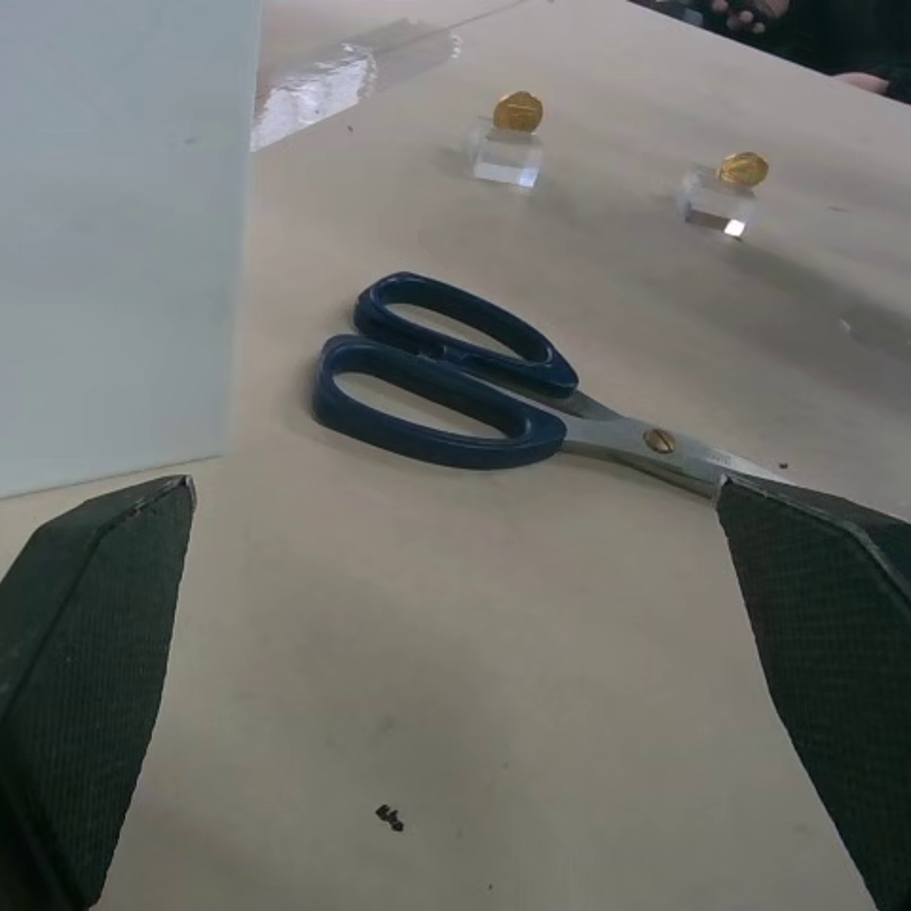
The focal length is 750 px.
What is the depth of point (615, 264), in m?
0.308
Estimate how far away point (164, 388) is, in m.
0.176
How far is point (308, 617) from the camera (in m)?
0.159
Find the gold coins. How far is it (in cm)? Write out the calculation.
Location: (519, 111)
Edge pixels: (496, 107), (540, 116)
Size in pixels = √((540 - 496)² + (116 - 107)²) = 45 px
True size ≈ 2.1 cm
Depth = focal length · true size / size in pixels = 750 · 2.1 / 45 = 35.0 cm
